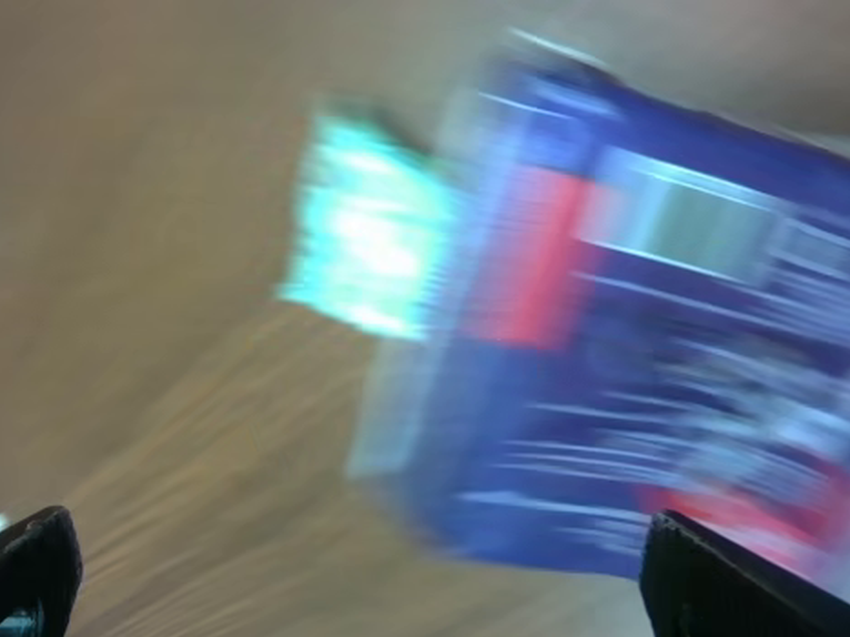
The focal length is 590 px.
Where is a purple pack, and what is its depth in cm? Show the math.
Position in the image: (679, 361)
Edges: (604, 572), (748, 127)
Apparent size = √((748 − 604)² + (572 − 127)²) = 468 px
Real size ≈ 16.3 cm
Distance = focal length × real size ÷ apparent size = 590 × 16.3 ÷ 468 = 20.5 cm
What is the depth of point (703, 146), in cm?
18.3
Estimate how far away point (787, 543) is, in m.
0.195
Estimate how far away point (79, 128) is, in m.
0.290
